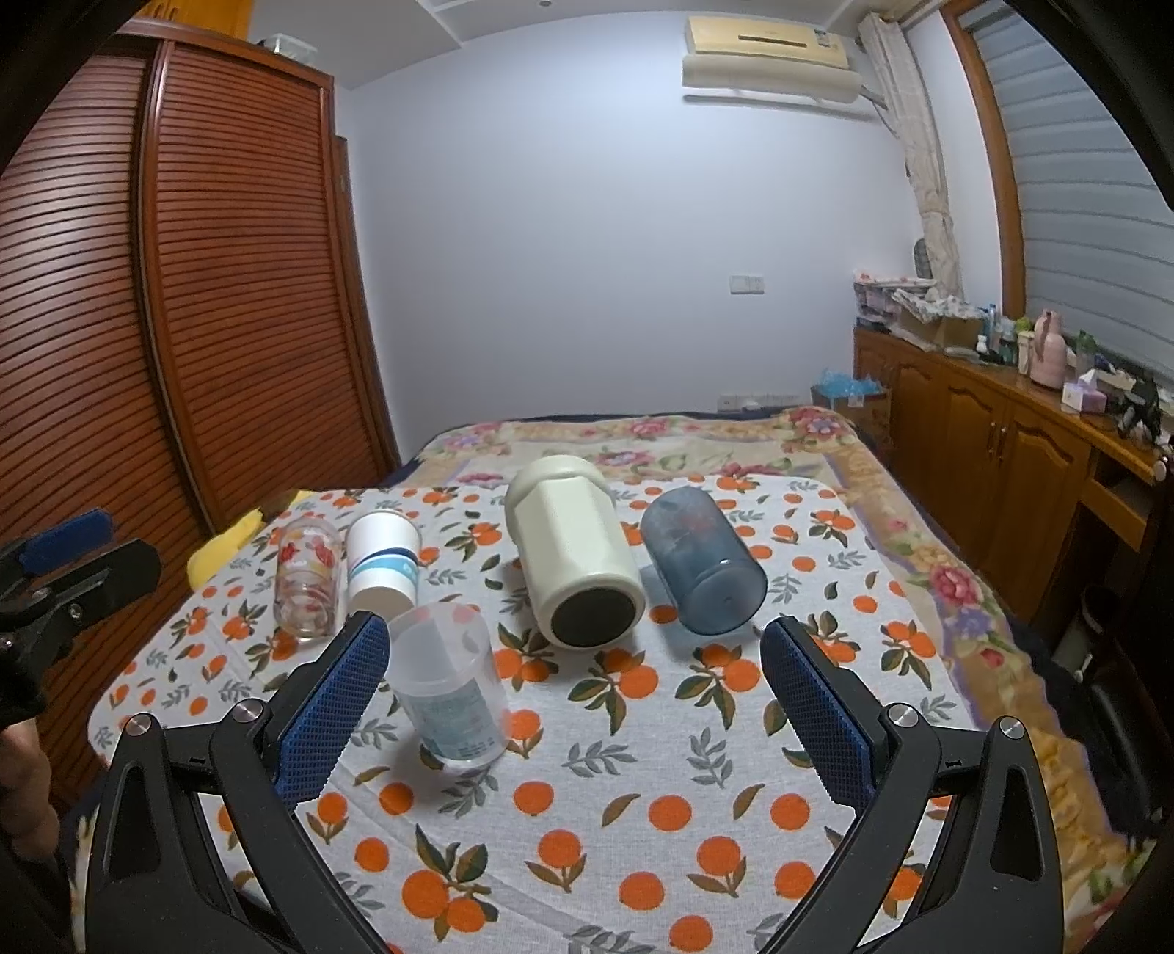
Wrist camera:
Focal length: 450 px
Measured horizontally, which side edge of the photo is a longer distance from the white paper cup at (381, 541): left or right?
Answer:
right
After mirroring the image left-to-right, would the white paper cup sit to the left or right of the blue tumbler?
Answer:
right
